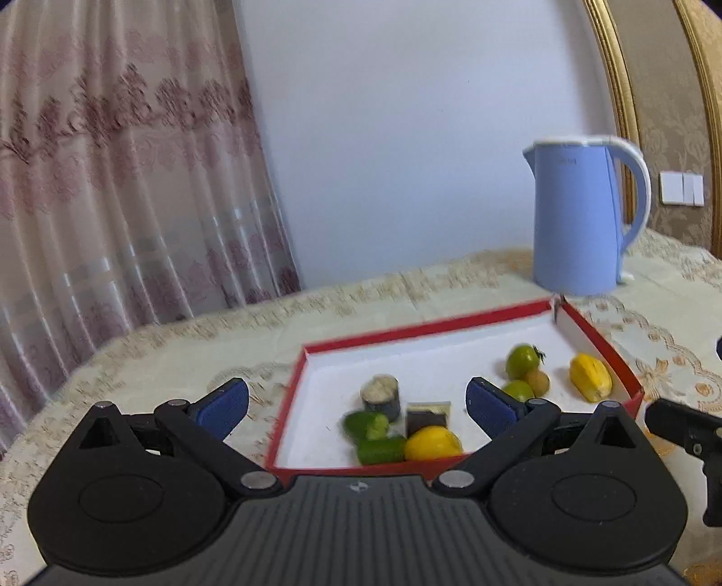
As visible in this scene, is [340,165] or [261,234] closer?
[340,165]

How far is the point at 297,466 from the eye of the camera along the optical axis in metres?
0.266

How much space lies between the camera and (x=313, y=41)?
0.953m

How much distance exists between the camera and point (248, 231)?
123.7 cm

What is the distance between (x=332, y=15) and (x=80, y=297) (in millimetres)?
1218

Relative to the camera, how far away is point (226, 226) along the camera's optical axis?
115.3 cm

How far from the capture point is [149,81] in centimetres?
73.2

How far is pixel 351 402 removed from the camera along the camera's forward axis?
0.334m

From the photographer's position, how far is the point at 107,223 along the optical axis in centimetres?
72.5

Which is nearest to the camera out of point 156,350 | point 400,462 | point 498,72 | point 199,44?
point 400,462

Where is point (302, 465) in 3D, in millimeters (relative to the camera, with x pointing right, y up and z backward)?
(-48, -144, -266)

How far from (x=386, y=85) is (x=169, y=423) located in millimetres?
1151

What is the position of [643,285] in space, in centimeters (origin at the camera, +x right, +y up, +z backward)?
(45.5, 2.4, -39.7)

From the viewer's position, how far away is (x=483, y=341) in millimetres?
375

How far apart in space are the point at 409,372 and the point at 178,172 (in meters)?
0.946

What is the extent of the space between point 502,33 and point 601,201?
0.758m

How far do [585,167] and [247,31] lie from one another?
4.462 feet

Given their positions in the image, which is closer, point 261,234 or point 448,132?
point 448,132

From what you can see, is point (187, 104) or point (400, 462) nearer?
point (400, 462)

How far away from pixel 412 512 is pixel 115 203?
41.02 inches

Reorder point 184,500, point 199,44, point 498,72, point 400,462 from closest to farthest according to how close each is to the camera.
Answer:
point 184,500 → point 400,462 → point 498,72 → point 199,44

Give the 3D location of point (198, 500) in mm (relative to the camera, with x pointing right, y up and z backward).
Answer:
(-30, -38, -50)

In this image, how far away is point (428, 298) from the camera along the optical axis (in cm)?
52.7
